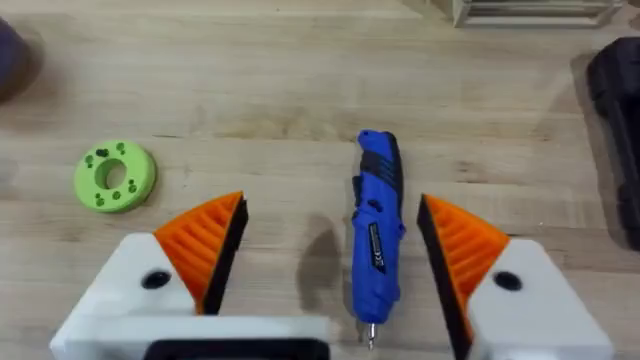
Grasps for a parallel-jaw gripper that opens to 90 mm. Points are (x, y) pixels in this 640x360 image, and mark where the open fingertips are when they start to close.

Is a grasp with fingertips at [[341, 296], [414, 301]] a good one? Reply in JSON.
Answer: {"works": false, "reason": "off_balance"}

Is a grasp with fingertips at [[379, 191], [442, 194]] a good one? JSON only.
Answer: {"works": false, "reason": "finger_hits_object"}

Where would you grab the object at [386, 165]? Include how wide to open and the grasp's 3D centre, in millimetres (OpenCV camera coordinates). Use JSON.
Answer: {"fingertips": [[342, 221], [412, 223]], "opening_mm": 76, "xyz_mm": [58, 52, 401]}

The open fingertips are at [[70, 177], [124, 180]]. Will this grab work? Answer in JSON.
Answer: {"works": true}

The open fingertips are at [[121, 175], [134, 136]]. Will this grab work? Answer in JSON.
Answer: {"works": true}

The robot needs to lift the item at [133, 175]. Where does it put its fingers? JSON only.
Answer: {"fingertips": [[114, 181], [115, 135]]}

